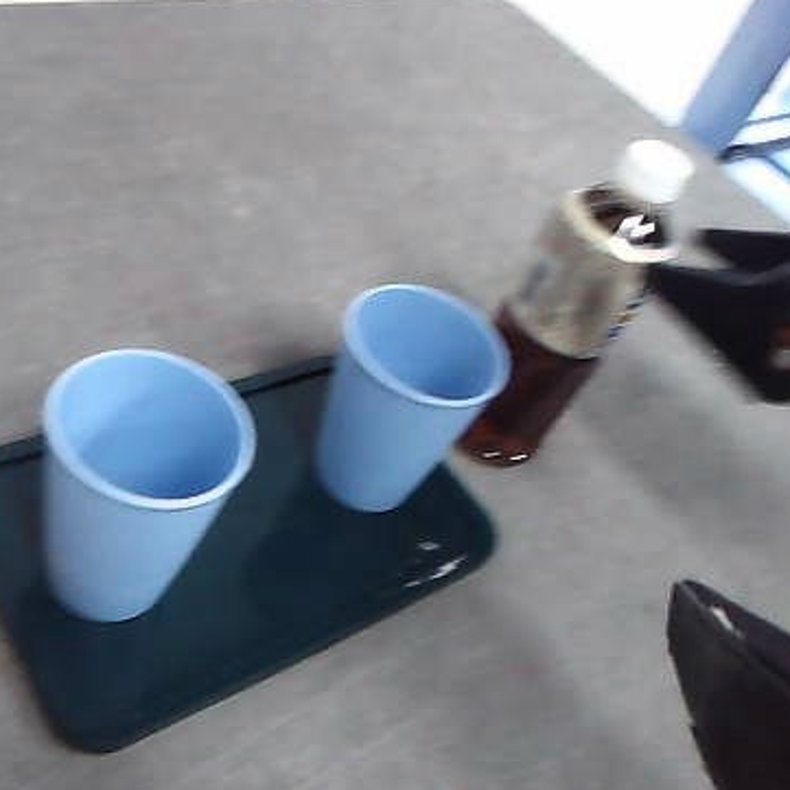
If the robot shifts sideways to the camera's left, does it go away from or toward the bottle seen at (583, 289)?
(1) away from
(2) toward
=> 1
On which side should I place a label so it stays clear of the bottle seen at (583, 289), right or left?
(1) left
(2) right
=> 1
